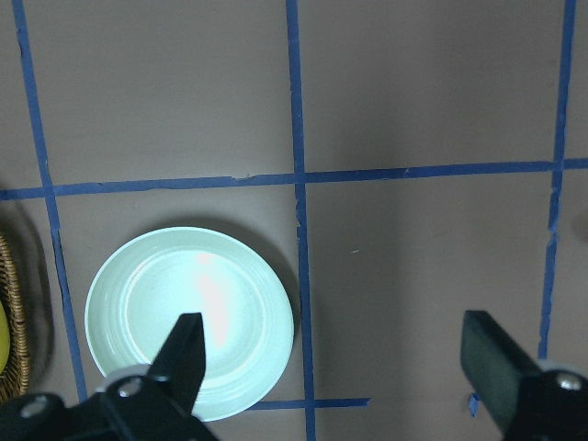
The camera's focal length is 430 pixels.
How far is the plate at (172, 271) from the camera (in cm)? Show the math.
Actual size: about 19.5 cm
Edges: (97, 273), (287, 361)
Size in the image = sqrt((287 - 97)^2 + (361 - 273)^2) = 209 px
Depth = focal length * actual size / size in the image = 430 * 19.5 / 209 = 40.1 cm
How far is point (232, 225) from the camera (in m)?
0.41
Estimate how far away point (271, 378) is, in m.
0.42
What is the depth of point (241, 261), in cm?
40.4
